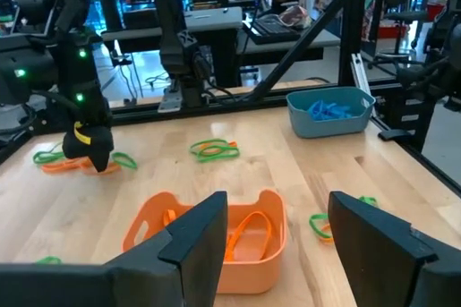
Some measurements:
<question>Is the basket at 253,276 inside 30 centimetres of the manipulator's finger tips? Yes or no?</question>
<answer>Yes</answer>
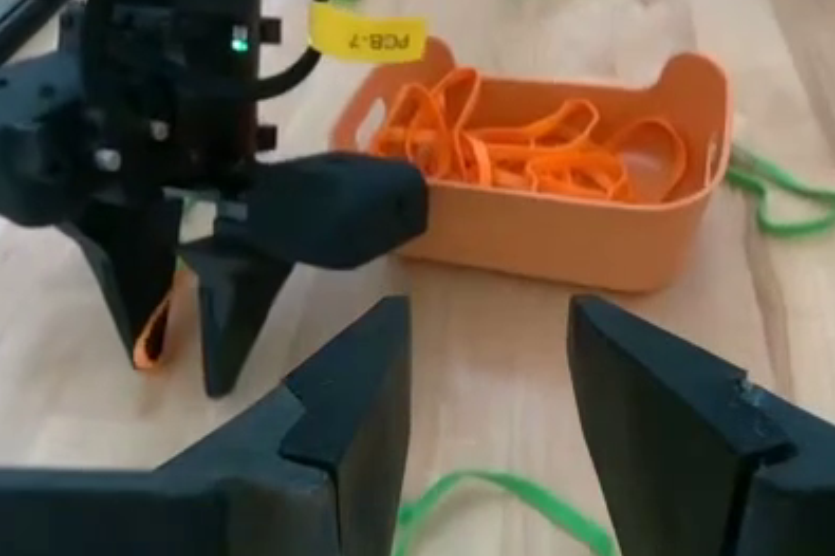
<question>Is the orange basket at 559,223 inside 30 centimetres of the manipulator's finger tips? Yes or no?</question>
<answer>Yes</answer>
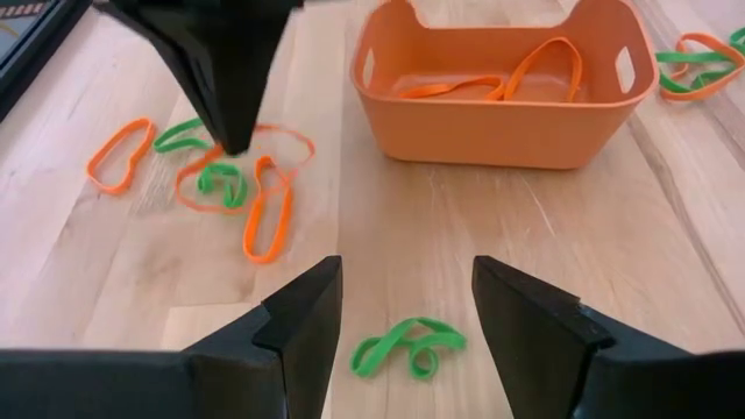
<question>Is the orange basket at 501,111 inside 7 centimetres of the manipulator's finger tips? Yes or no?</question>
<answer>No</answer>
